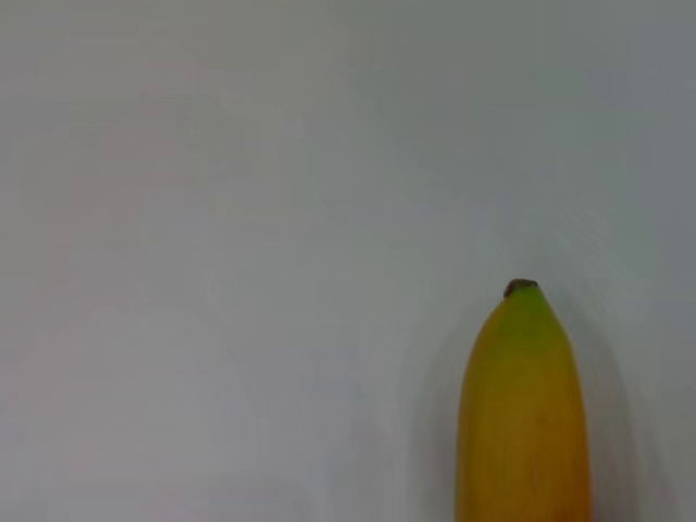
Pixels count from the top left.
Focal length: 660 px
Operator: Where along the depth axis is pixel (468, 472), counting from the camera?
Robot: About 17.4 cm
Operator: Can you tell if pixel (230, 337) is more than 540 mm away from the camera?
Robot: Nope
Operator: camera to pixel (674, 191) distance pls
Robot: About 22.3 cm
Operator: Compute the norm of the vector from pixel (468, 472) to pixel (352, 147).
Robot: About 13.3 cm
